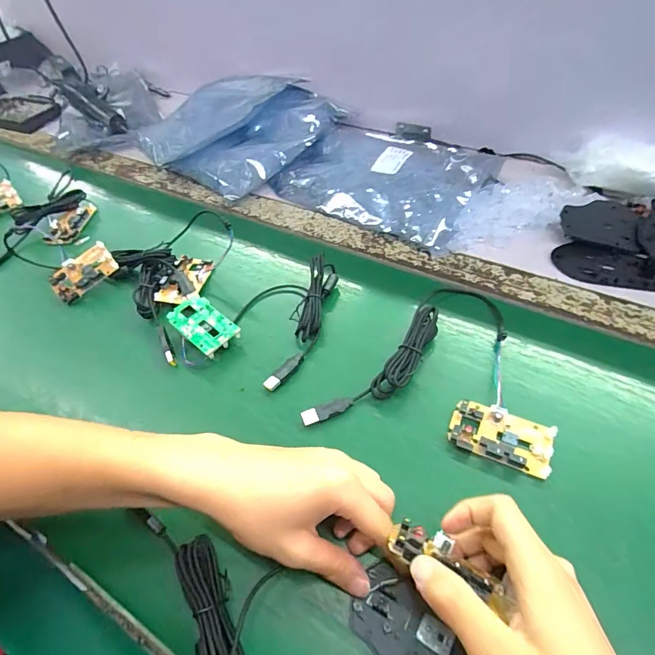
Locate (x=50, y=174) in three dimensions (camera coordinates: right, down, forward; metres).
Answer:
(-0.535, -0.296, 0.787)

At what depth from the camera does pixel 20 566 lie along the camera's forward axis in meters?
0.30

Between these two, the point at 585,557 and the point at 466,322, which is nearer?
the point at 585,557

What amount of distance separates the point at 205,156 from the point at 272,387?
42.7 cm

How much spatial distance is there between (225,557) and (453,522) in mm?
169

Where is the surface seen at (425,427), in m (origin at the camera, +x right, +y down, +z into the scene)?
(0.086, 0.088, 0.357)

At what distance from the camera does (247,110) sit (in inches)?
26.31

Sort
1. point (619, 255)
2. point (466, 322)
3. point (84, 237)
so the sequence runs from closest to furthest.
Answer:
point (466, 322) → point (619, 255) → point (84, 237)

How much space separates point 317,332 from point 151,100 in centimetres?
76.6

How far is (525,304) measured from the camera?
0.43 metres

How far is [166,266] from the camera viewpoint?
19.25 inches

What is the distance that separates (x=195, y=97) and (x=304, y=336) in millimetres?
553

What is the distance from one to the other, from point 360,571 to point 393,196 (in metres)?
0.43

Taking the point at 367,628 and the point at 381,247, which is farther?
the point at 381,247

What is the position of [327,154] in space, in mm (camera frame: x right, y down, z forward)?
(0, -265, 624)

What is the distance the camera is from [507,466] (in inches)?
12.94

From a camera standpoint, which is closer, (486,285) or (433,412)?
(433,412)

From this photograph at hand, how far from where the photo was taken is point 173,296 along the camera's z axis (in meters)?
0.47

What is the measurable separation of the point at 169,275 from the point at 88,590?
315 mm

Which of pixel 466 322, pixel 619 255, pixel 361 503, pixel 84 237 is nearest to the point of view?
pixel 361 503

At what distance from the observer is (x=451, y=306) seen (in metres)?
0.43

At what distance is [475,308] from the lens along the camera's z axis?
43.0 centimetres

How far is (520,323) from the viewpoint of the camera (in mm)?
417
